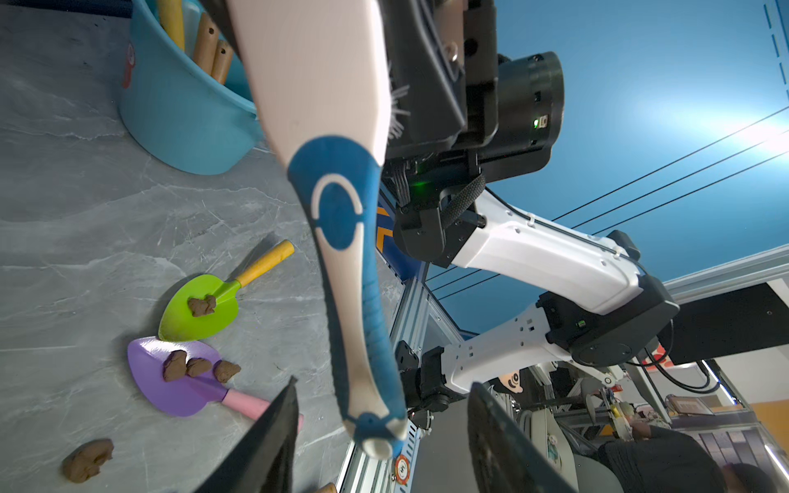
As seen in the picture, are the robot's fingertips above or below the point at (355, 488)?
above

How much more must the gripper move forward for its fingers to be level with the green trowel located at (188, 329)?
19.2 cm

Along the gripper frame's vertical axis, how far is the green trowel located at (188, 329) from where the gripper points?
down: 15.1 cm

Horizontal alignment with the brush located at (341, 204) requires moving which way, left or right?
left

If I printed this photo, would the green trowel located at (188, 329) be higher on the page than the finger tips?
yes

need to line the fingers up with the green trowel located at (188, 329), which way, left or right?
left

